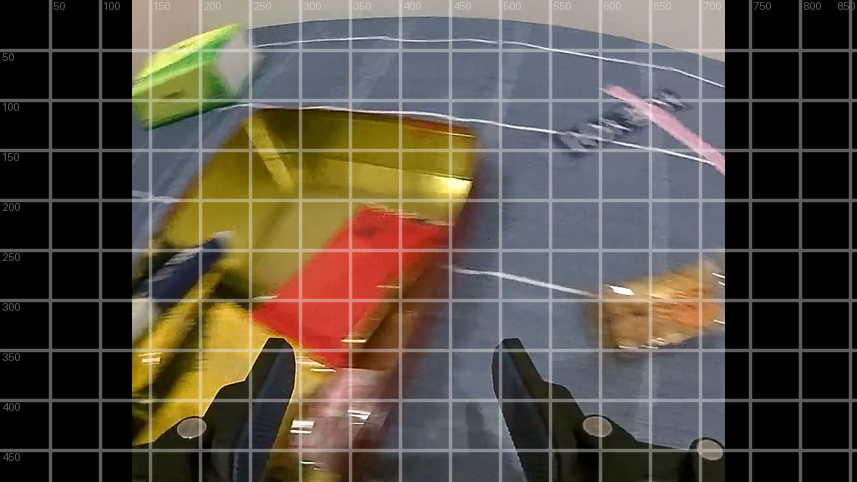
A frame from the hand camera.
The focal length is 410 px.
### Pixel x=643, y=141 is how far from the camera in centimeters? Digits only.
26.9

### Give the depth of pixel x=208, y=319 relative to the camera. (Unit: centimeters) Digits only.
18.8

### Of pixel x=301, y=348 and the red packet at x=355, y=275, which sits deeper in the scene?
red packet at x=355, y=275

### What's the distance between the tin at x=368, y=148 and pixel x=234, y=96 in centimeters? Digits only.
20.1

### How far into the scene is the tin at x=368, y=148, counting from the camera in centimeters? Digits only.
27.2

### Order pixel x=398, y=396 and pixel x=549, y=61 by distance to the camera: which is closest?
pixel x=398, y=396

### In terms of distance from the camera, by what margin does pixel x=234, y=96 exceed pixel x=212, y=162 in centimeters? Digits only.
12.0

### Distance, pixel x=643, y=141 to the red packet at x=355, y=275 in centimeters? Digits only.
22.6

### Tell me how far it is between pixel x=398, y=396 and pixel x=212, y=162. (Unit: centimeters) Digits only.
19.4

